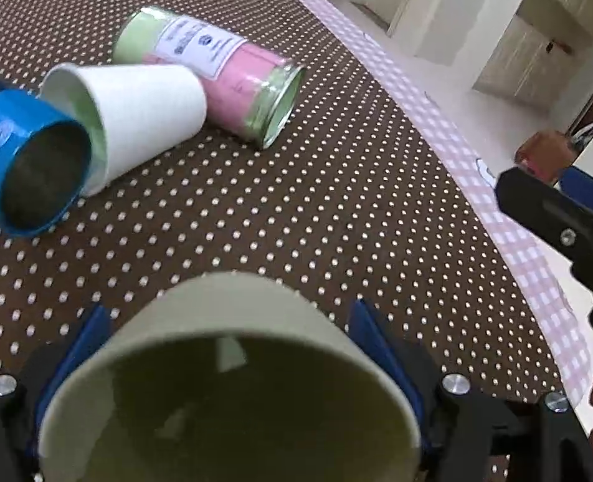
nearest pick (the spot at pixel <238, 20>, the spot at pixel <288, 83>): spot at pixel <288, 83>
measured distance the spot at pixel <238, 20> to the spot at pixel <15, 321> (cm): 42.6
farther of the spot at pixel <436, 384> and the spot at pixel <329, 50>: spot at pixel <329, 50>
nearest to cam (the spot at pixel <15, 321>|the spot at pixel <99, 131>): spot at pixel <15, 321>
Euclidean the spot at pixel <288, 83>–the spot at pixel <99, 131> (cm): 12.1
camera depth of the spot at pixel <22, 275> (cm): 15.2
the spot at pixel <22, 275> → the spot at pixel <436, 384> length (cm): 18.1
